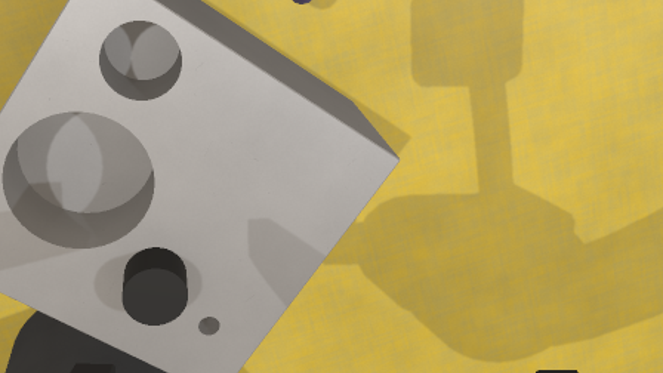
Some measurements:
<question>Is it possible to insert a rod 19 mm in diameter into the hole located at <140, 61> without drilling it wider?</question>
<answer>yes</answer>
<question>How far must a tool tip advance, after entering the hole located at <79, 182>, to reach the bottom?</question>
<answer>approximately 31 mm</answer>
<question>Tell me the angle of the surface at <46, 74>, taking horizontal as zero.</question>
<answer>approximately 0 degrees</answer>
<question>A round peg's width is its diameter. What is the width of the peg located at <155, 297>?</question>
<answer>approximately 23 mm</answer>
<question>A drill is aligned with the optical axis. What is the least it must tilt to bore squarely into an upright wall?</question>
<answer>approximately 64 degrees</answer>
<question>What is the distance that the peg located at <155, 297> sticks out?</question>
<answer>approximately 16 mm</answer>
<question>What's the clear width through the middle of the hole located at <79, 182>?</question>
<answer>approximately 52 mm</answer>
